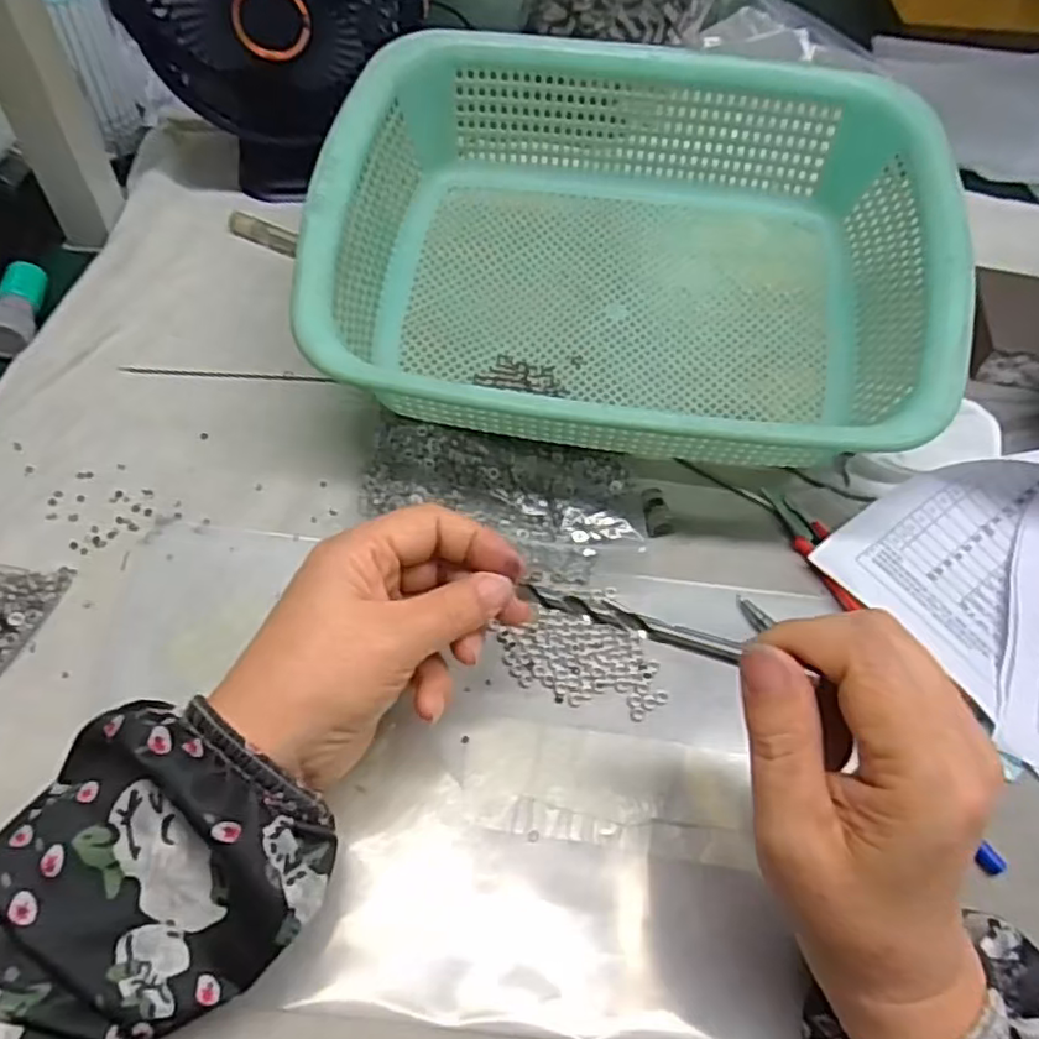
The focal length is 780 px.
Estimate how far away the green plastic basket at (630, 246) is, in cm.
40.4
